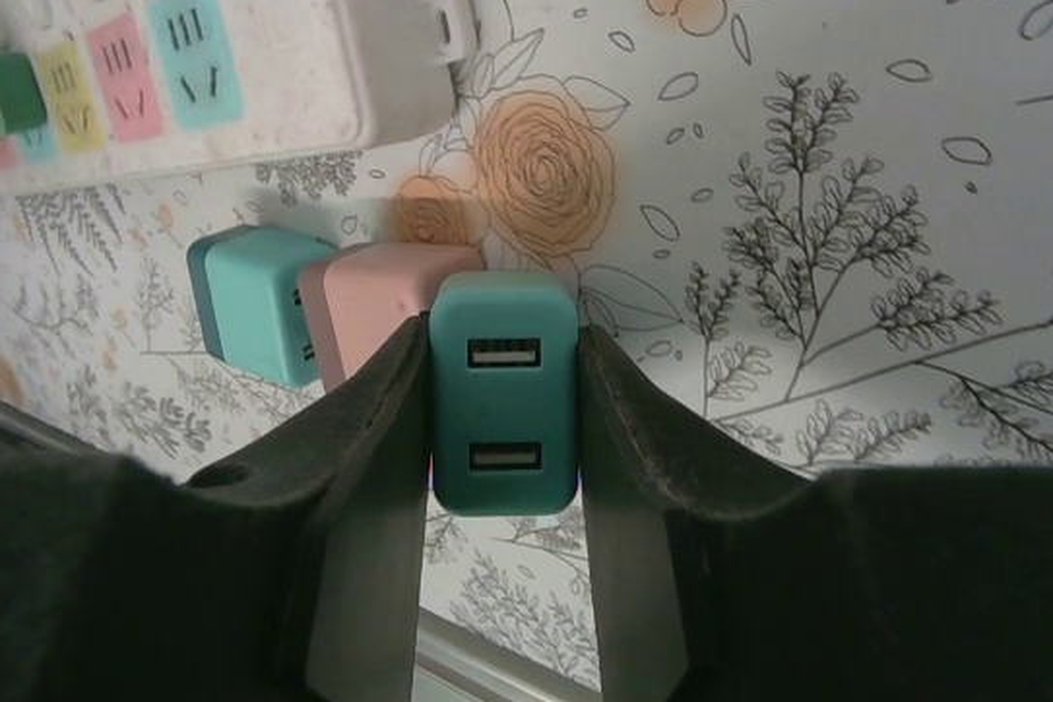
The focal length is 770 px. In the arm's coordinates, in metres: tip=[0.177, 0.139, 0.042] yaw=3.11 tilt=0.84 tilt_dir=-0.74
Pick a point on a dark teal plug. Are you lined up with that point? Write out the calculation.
Dark teal plug: pixel (501, 419)
Going straight down, the gripper lands at: (597, 287)
Offset right in the image ≈ 0.014 m (measured in the arm's xy plane; from this camera angle, the point appears left of the landing spot)
Offset up in the image ≈ -0.005 m
Image right, in the arm's axes = (cos(yaw), sin(yaw)) = (cos(3.11), sin(3.11)) = (-1.000, 0.032)
Image up, in the arm's axes = (-sin(yaw), cos(yaw)) = (-0.032, -1.000)
Move = offset right * image right + offset up * image up = 0.014 * (-1.000, 0.032) + (-0.005) * (-0.032, -1.000) = (-0.014, 0.005) m
Target = tip + move = (0.177, 0.139) + (-0.014, 0.005) = (0.163, 0.144) m
Length of the move = sqrt((-0.014)^2 + 0.005^2) = 0.015 m
Lined up (within 0.02 m)? 0.015 < 0.02, so yes
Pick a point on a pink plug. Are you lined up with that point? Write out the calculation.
Pink plug: pixel (400, 295)
Going straight down, the gripper lands at: (597, 287)
Offset right in the image ≈ -0.036 m
Offset up in the image ≈ -0.003 m
Image right, in the arm's axes = (cos(yaw), sin(yaw)) = (cos(3.11), sin(3.11)) = (-1.000, 0.032)
Image up, in the arm's axes = (-sin(yaw), cos(yaw)) = (-0.032, -1.000)
Move = offset right * image right + offset up * image up = -0.036 * (-1.000, 0.032) + (-0.003) * (-0.032, -1.000) = (0.036, 0.002) m
Target = tip + move = (0.177, 0.139) + (0.036, 0.002) = (0.213, 0.141) m
Length of the move = sqrt(0.036^2 + 0.002^2) = 0.036 m
Lined up (within 0.02 m)? 0.036 >= 0.02, so no
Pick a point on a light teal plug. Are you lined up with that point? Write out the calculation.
Light teal plug: pixel (251, 301)
Going straight down, the gripper lands at: (597, 287)
Offset right in the image ≈ -0.100 m
Offset up in the image ≈ -0.024 m
Image right, in the arm's axes = (cos(yaw), sin(yaw)) = (cos(3.11), sin(3.11)) = (-1.000, 0.032)
Image up, in the arm's axes = (-sin(yaw), cos(yaw)) = (-0.032, -1.000)
Move = offset right * image right + offset up * image up = -0.100 * (-1.000, 0.032) + (-0.024) * (-0.032, -1.000) = (0.101, 0.021) m
Target = tip + move = (0.177, 0.139) + (0.101, 0.021) = (0.278, 0.160) m
Length of the move = sqrt(0.101^2 + 0.021^2) = 0.103 m
Lined up (within 0.02 m)? 0.103 >= 0.02, so no
